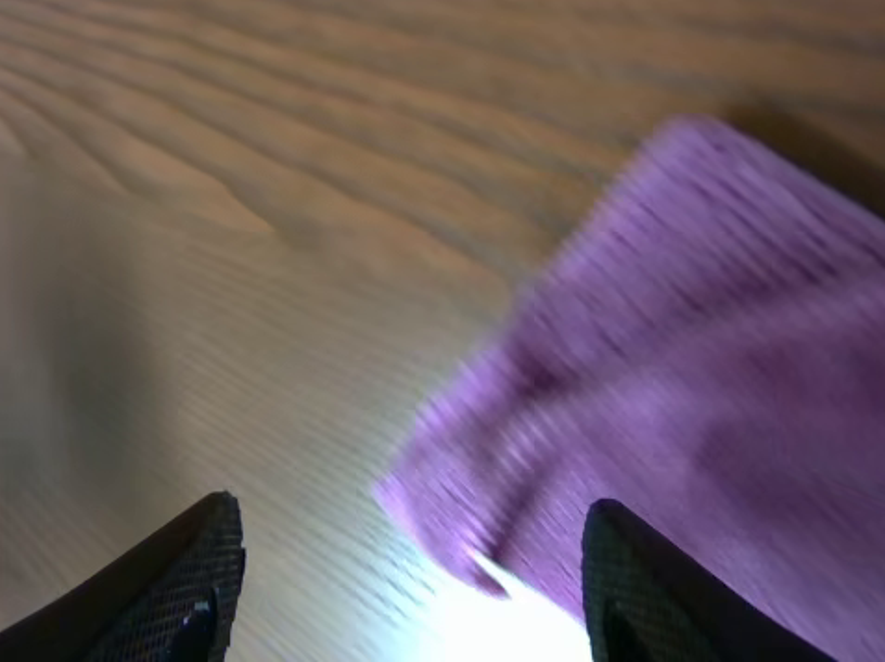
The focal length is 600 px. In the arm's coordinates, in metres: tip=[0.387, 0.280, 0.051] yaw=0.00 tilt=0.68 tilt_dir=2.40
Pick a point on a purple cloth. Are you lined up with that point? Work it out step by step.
Purple cloth: at (739, 375)
Going straight down, the gripper lands at: (516, 483)
Offset right in the image ≈ 0.044 m
Offset up in the image ≈ 0.026 m
Image right, in the arm's axes = (cos(yaw), sin(yaw)) = (cos(0.00), sin(0.00)) = (1.000, 0.000)
Image up, in the arm's axes = (-sin(yaw), cos(yaw)) = (0.000, 1.000)
Move = offset right · image right + offset up · image up = 0.044 · (1.000, 0.000) + 0.026 · (0.000, 1.000) = (0.044, 0.026) m
New position = tip + move = (0.387, 0.280) + (0.044, 0.026) = (0.431, 0.306) m
Distance to move = √(0.044² + 0.026²) = 0.051 m
Lined up (within 0.02 m)? 0.051 ≥ 0.02, so no
